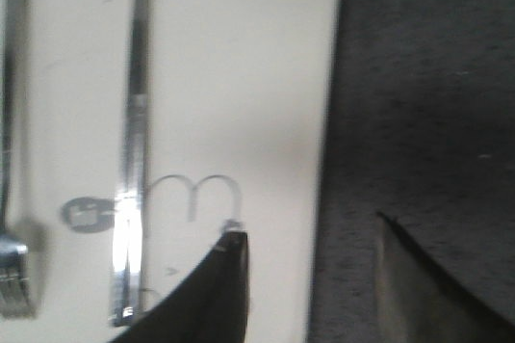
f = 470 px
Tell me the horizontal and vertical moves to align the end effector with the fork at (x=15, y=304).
You point straight at the fork at (x=15, y=304) after moving 14.7 cm to the left and 9.1 cm down.
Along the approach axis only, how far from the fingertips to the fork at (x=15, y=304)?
The approach-axis offset between the TCP and the fork at (x=15, y=304) is 9.2 cm.
